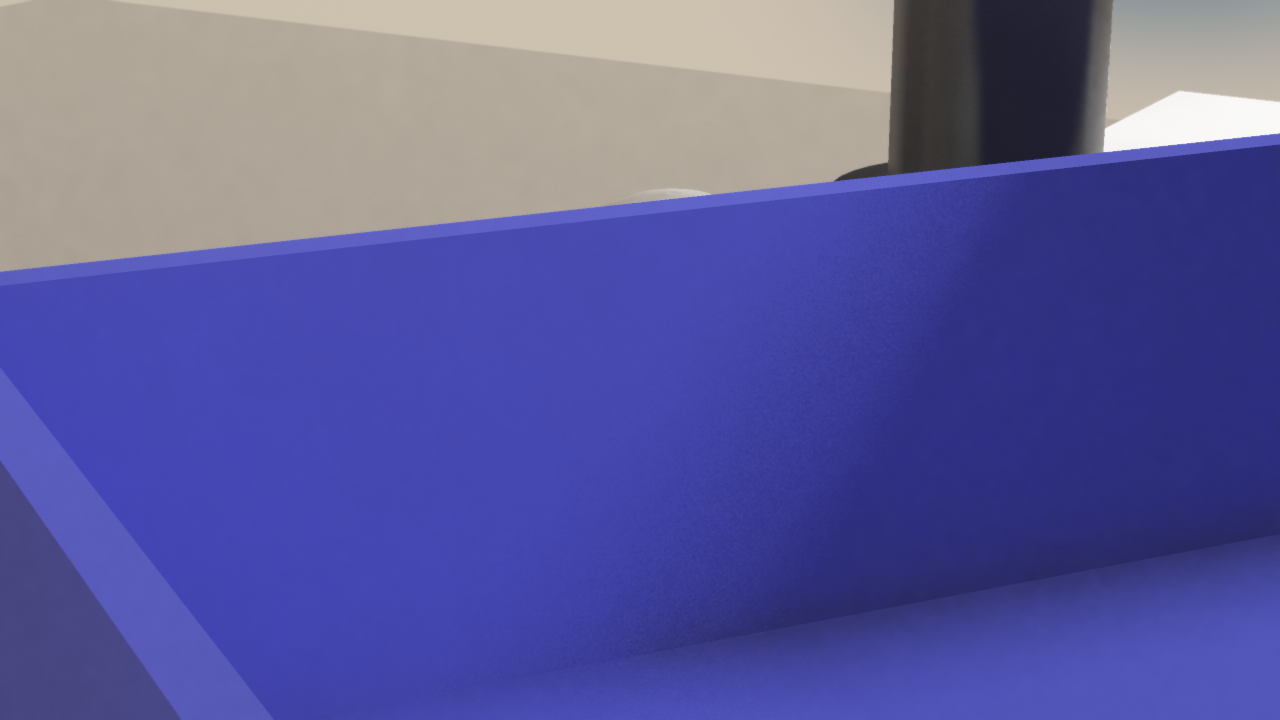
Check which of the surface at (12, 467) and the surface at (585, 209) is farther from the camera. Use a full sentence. Of the surface at (12, 467) and the surface at (585, 209), the camera is farther from the surface at (585, 209).
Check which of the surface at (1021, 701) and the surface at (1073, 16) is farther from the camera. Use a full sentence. Of the surface at (1021, 701) and the surface at (1073, 16), the camera is farther from the surface at (1073, 16).
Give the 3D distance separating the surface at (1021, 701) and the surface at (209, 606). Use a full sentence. The straight-line distance between the surface at (1021, 701) and the surface at (209, 606) is 12.3 centimeters.
